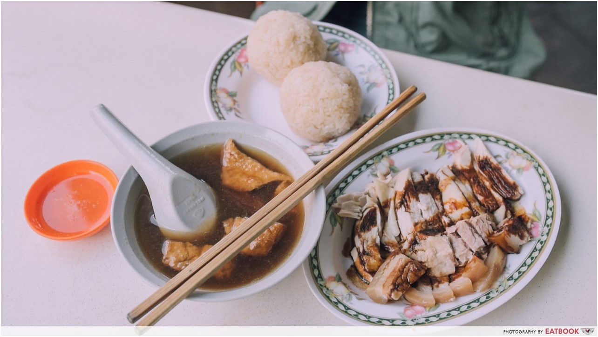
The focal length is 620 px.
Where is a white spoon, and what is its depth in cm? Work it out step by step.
Location: (163, 183)
Edge pixels: (95, 107), (206, 231)
Span in pixels = √((206 − 95)² + (231 − 107)²) = 166 px
Physical span ≈ 12.3 cm
Depth = focal length × physical span ÷ span in pixels = 620 × 12.3 ÷ 166 = 45.9 cm
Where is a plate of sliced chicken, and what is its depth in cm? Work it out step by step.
Location: (434, 229)
Edge pixels: (309, 279), (554, 182)
Span in pixels = √((554 − 309)² + (279 − 182)²) = 264 px
Physical span ≈ 20.0 cm
Depth = focal length × physical span ÷ span in pixels = 620 × 20.0 ÷ 264 = 47.0 cm
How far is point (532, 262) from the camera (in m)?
0.439
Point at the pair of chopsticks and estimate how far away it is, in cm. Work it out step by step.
Location: (268, 214)
Edge pixels: (132, 322), (423, 95)
Span in pixels = √((423 − 132)² + (322 − 95)²) = 369 px
Physical span ≈ 25.3 cm
Depth = focal length × physical span ÷ span in pixels = 620 × 25.3 ÷ 369 = 42.5 cm
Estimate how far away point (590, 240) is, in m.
0.485
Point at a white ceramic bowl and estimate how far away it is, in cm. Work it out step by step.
Location: (211, 137)
Edge pixels: (112, 221), (322, 187)
Span in pixels = √((322 − 112)² + (221 − 187)²) = 213 px
Physical span ≈ 15.5 cm
Depth = focal length × physical span ÷ span in pixels = 620 × 15.5 ÷ 213 = 45.1 cm
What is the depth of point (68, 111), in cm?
61.0
